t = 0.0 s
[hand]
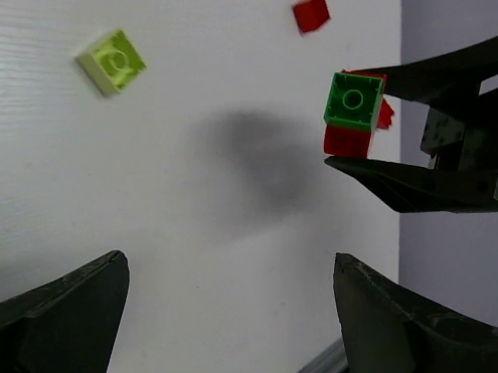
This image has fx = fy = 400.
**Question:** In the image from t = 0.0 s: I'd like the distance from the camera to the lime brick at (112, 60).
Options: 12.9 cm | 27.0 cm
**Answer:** 27.0 cm

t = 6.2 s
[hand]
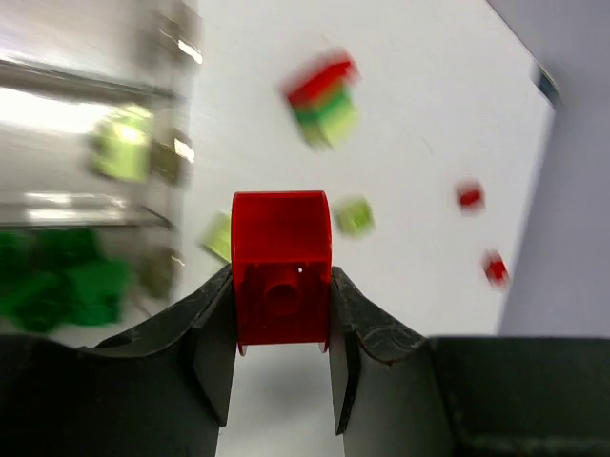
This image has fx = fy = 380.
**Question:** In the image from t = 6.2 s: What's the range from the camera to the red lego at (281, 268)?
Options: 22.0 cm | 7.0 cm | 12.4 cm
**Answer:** 12.4 cm

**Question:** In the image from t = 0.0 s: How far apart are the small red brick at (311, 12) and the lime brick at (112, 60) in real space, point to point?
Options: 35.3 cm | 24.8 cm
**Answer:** 24.8 cm

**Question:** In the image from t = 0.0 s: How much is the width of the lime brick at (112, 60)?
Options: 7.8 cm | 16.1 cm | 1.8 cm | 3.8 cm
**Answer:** 3.8 cm

